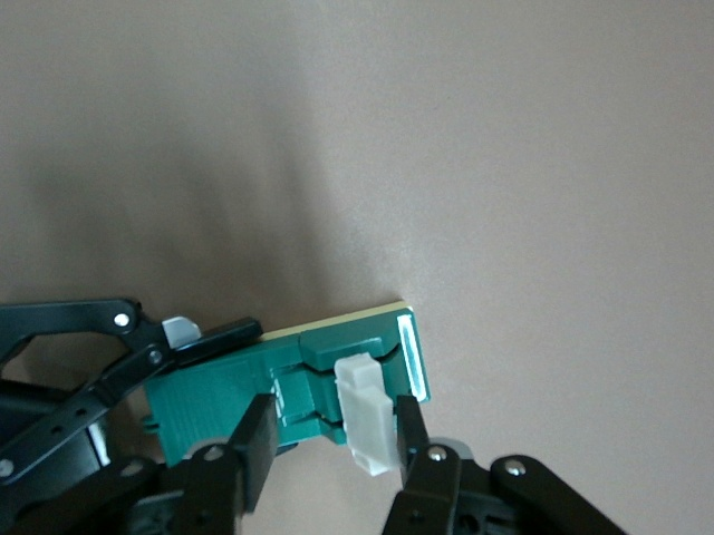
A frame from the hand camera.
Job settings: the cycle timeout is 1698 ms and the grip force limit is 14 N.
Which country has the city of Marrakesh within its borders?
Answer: Marrakesh is in Morocco.
If I'm looking through this camera, how far away is the point at 88,106?
Answer: Approximately 19.3cm.
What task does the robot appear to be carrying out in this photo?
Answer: It seems to be gripping or handling a plastic part above a plain surface.
The spot at pixel 223,396 is it farther from camera than the point at 453,408? True or false?
Answer: False.
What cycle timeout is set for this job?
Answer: The cycle timeout is 1698 ms.
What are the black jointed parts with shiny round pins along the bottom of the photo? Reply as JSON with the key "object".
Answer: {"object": "gripper fingers"}
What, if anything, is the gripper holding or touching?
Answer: It appears to be holding or touching a teal-green plastic part with a white piece on it.
Distance, the spot at pixel 223,396 to the point at 140,371?
Answer: Approximately 3.4cm.
